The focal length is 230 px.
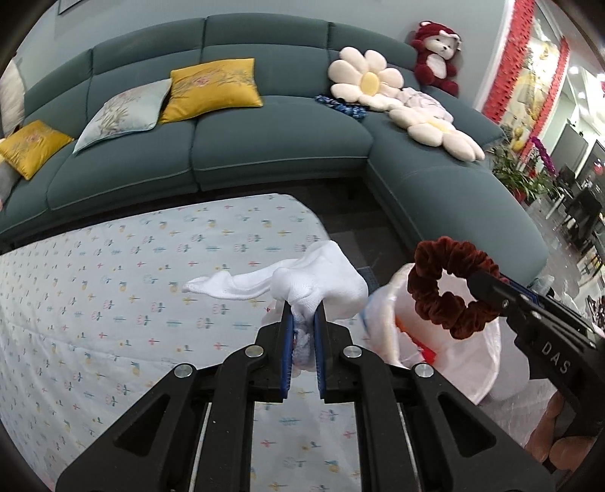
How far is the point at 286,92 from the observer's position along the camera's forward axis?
102.3 centimetres

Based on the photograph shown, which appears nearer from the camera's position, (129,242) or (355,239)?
(129,242)

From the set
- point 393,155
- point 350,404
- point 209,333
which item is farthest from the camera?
point 393,155

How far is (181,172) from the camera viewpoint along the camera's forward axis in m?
0.69

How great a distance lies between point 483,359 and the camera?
0.27m

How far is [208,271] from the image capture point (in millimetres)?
329

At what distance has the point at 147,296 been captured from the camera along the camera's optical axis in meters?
0.28

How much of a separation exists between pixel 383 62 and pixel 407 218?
1114 millimetres

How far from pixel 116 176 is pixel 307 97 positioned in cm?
96.7

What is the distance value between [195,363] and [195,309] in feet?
0.25

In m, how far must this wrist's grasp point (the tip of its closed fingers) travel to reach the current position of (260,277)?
0.03

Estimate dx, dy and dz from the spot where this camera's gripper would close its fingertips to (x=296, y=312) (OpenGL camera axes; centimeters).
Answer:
(-0.3, 0.2, 1.8)

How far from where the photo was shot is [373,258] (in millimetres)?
957

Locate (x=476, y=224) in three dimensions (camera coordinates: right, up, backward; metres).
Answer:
(0.521, 0.065, -0.558)

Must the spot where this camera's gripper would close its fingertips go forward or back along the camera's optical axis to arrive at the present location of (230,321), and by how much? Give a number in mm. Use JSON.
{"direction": "forward", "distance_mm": 156}

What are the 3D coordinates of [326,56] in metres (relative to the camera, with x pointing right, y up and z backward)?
(0.134, 1.096, -1.015)

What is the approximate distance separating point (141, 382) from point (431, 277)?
0.34 meters

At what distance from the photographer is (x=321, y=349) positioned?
0.260 ft

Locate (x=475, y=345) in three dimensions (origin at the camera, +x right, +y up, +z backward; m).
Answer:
(0.313, -0.180, -0.308)

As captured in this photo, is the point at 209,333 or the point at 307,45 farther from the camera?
the point at 307,45

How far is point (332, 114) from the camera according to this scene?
34.60 inches

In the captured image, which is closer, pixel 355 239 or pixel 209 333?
pixel 209 333

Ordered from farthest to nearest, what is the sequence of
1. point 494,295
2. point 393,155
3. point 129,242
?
point 393,155
point 129,242
point 494,295

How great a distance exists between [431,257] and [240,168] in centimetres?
72.8

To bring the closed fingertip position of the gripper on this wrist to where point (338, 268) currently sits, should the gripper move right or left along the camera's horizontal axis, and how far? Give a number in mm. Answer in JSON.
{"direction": "right", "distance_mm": 21}

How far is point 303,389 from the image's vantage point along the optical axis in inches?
9.60

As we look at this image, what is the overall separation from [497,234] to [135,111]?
54.04 inches
